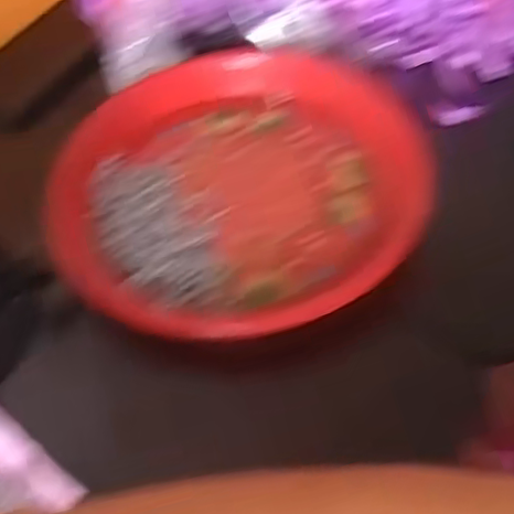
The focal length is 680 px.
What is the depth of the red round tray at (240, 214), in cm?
46.8
